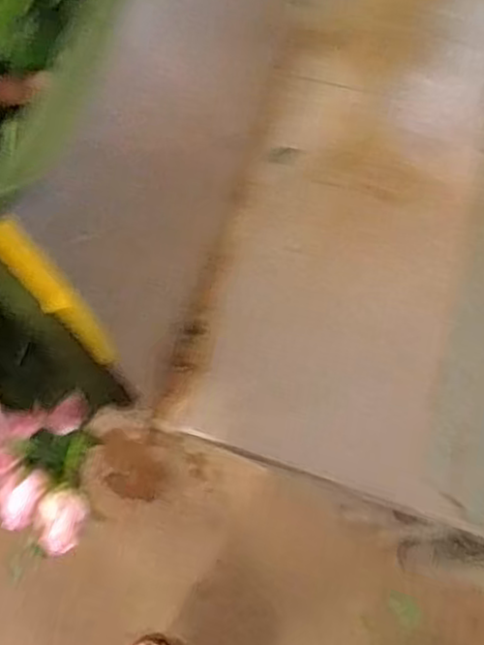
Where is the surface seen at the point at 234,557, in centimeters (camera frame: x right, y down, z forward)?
(-1.8, 41.2, 131.5)

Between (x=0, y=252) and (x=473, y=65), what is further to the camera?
(x=473, y=65)

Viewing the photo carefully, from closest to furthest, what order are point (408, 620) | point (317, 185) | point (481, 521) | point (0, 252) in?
point (0, 252) → point (481, 521) → point (317, 185) → point (408, 620)

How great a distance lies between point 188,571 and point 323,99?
3.181 ft

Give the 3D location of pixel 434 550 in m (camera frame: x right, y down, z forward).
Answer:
(0.337, 0.394, 1.331)

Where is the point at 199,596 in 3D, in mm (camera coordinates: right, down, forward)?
(-80, 475, 1306)

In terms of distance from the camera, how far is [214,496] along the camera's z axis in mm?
1414

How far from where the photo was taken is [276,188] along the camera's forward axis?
2.479 ft

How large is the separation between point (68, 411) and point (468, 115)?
0.55 m

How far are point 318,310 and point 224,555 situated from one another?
808 mm

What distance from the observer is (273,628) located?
1303mm

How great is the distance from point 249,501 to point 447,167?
2.573ft

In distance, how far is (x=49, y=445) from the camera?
597 millimetres

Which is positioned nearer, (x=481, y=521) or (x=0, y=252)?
(x=0, y=252)

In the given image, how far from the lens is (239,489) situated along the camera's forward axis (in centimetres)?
138.1

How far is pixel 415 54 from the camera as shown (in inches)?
32.12

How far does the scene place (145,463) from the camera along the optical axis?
1.39 m

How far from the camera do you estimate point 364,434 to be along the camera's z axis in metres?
0.69

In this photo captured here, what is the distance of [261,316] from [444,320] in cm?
17.7

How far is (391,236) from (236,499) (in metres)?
0.81

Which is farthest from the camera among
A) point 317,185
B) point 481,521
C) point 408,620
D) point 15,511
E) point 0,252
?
point 408,620

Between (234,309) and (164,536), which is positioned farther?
(164,536)

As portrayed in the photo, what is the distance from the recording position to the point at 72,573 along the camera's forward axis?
1.34 meters
